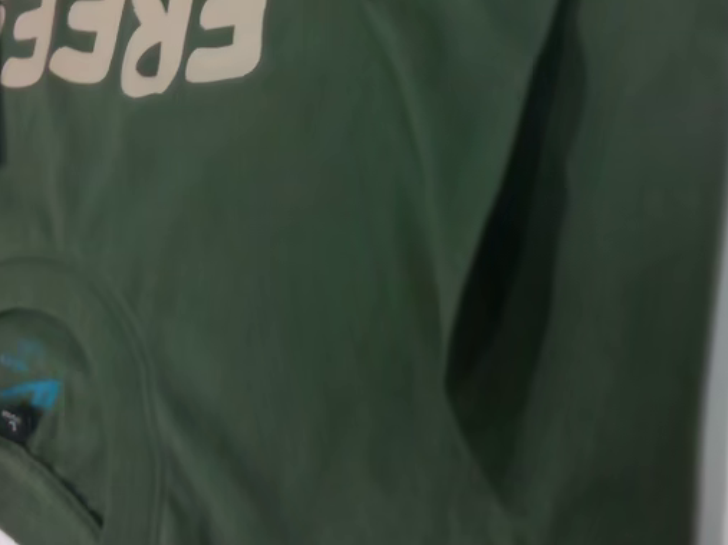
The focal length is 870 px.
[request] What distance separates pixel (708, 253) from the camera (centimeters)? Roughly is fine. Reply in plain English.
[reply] Relative to the camera, pixel (708, 253) sits at a depth of 21 centimeters.
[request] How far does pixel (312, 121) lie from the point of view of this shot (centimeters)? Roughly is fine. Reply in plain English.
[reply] The range from the camera to pixel (312, 121) is 28 centimeters.
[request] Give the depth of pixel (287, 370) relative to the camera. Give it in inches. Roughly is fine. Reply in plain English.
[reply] From the viewpoint of this photo, pixel (287, 370) is 11 inches away.
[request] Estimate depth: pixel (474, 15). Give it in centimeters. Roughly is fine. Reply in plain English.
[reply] The distance from the camera to pixel (474, 15) is 25 centimeters.
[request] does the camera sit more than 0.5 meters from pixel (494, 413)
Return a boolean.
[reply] false
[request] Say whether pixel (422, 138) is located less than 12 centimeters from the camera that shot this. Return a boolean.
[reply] false
